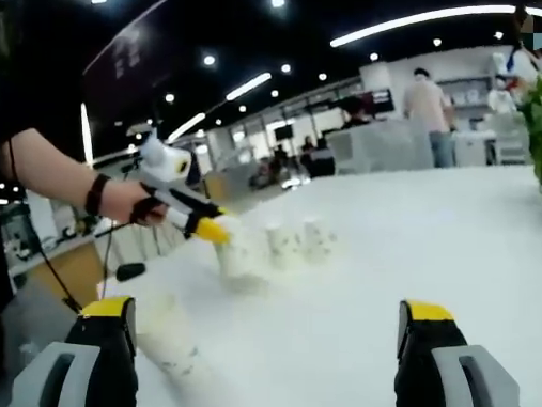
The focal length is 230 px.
- lens-to-surface at (335,111) distance: 497 cm
- lens-to-surface at (383,80) distance: 399 cm
- lens-to-surface at (309,331) distance: 24 cm
- lens-to-surface at (245,374) distance: 20 cm
- lens-to-surface at (74,243) distance: 134 cm
- lens-to-surface at (347,362) distance: 18 cm
- the surface at (318,350) depth estimate: 21 cm
- 3D distance between the surface at (309,331) and the surface at (245,374): 9 cm
